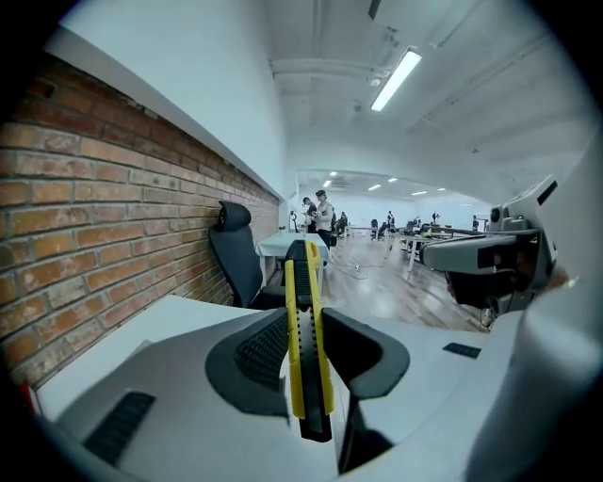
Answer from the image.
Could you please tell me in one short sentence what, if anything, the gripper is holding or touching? The gripper is holding a yellow and black utility knife.
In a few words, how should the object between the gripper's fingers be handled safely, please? Keep the blade retracted; grip the handle.
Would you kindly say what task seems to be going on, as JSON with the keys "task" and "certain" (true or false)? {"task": "picking up or moving a handheld tool above a white table", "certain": false}
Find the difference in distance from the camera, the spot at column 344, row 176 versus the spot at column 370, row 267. 149.8 cm
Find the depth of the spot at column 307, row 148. 262.9 cm
